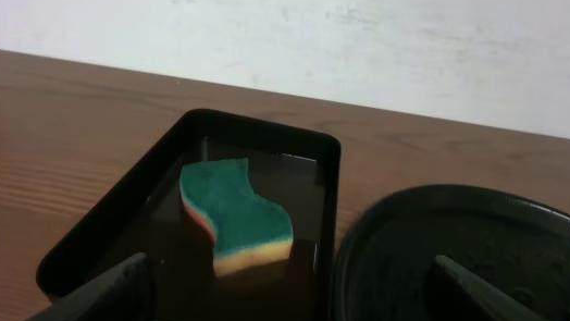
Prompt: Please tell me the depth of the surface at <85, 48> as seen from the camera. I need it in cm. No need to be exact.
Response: 58 cm

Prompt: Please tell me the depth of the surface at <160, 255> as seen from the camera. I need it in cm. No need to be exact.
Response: 29 cm

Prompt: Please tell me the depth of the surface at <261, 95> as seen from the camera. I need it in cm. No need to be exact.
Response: 59 cm

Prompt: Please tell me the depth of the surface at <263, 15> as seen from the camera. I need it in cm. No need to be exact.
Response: 54 cm

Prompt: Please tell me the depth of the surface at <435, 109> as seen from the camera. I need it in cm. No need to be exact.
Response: 61 cm

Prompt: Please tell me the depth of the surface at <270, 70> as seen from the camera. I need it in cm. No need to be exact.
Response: 59 cm

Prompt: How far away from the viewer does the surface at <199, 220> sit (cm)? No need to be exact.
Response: 31 cm

